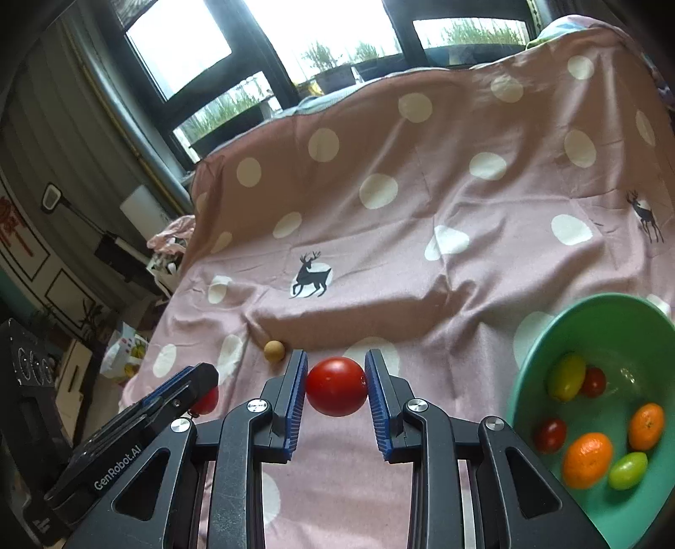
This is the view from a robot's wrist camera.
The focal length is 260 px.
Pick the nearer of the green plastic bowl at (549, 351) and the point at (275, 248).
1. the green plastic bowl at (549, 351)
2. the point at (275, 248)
1.

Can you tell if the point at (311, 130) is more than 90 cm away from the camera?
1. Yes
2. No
2.

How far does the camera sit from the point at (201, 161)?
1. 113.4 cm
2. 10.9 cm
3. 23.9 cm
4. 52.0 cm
4.

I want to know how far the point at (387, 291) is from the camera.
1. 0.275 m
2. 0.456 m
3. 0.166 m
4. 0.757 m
1.

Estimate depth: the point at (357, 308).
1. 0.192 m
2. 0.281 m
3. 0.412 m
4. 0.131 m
2.

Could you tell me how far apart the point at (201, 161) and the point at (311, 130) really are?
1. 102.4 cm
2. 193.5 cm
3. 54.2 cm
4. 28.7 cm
4.

